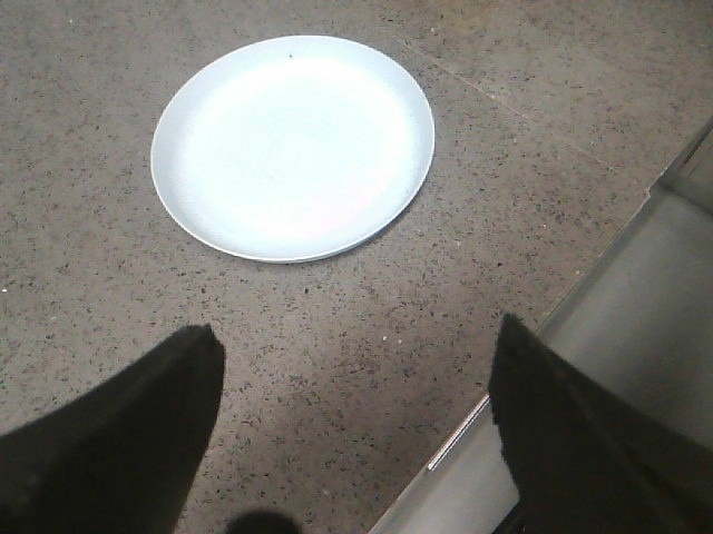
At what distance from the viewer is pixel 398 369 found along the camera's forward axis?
0.974 feet

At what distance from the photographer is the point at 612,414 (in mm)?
81

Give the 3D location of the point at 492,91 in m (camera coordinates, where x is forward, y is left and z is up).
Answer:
(0.389, -0.096, 0.107)

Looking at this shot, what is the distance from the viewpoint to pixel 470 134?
37.2 centimetres

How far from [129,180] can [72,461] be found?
1.088 feet

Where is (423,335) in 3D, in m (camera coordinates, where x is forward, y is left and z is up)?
(0.305, -0.037, -0.052)

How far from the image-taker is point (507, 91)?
0.388 metres

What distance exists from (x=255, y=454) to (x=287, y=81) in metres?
0.256

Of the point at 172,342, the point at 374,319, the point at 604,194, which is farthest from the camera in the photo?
the point at 604,194

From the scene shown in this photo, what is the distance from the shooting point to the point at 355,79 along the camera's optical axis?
1.293ft

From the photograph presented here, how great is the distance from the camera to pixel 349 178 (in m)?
0.357

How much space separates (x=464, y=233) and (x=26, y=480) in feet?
0.961

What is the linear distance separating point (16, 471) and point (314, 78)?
1.205 ft

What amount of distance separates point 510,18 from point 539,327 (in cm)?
25.1

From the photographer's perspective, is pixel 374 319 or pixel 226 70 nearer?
pixel 374 319

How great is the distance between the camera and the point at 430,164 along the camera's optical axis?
340mm

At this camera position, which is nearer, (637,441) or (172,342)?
(637,441)

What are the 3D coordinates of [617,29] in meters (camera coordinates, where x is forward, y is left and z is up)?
(0.410, -0.194, 0.159)

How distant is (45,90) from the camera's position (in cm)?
41.8

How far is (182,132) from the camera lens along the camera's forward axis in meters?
0.373

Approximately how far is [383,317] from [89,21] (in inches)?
14.00

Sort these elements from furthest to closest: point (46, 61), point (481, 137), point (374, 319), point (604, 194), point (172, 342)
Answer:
point (46, 61), point (481, 137), point (604, 194), point (374, 319), point (172, 342)
